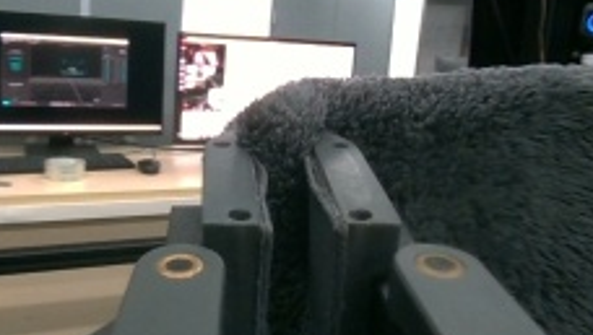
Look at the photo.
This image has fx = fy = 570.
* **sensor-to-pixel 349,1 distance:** 18 ft
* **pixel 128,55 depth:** 6 ft
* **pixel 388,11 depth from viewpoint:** 19 ft
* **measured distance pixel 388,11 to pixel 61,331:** 17 ft
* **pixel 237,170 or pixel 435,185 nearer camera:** Pixel 237,170
